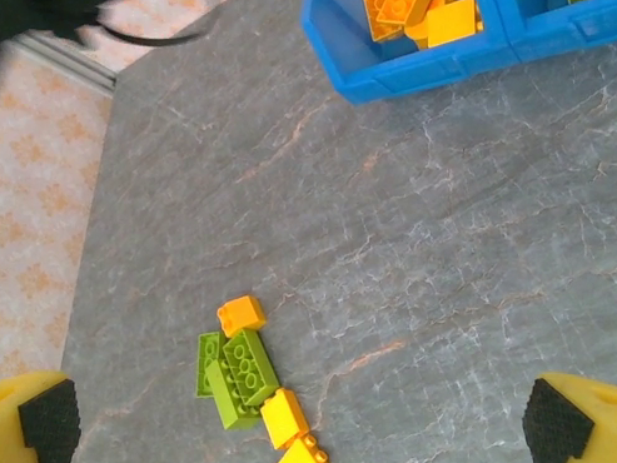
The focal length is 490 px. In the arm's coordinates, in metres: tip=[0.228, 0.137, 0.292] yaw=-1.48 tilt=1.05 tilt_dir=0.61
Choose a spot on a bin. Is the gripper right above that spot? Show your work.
Bin: pixel (419, 69)
Going straight down, the gripper lands at: (606, 407)
Offset right in the image ≈ -0.068 m
Offset up in the image ≈ 0.253 m
Image right, in the arm's axes = (cos(yaw), sin(yaw)) = (cos(-1.48), sin(-1.48)) = (0.091, -0.996)
Image up, in the arm's axes = (-sin(yaw), cos(yaw)) = (0.996, 0.091)
Move = offset right × image right + offset up × image up = -0.068 × (0.091, -0.996) + 0.253 × (0.996, 0.091) = (0.246, 0.091) m
New position = tip + move = (0.228, 0.137) + (0.246, 0.091) = (0.474, 0.228) m
Length of the move = √(0.246² + 0.091²) = 0.262 m
Lined up (within 0.02 m)? 0.262 ≥ 0.02, so no
